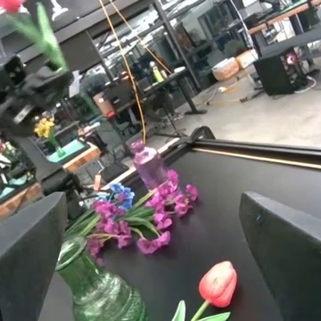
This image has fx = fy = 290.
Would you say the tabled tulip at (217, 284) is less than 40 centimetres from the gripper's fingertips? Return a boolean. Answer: True
